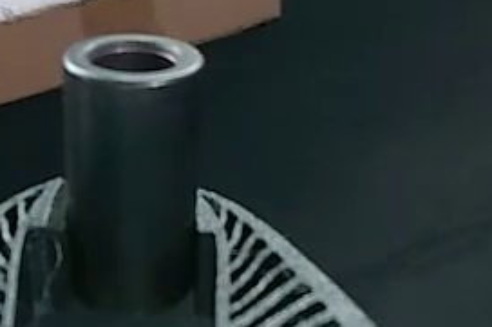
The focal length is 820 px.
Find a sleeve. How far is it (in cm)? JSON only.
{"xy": [129, 176], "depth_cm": 11.6}
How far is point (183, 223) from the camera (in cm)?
12.2
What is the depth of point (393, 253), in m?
0.323
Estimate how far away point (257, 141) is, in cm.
38.7
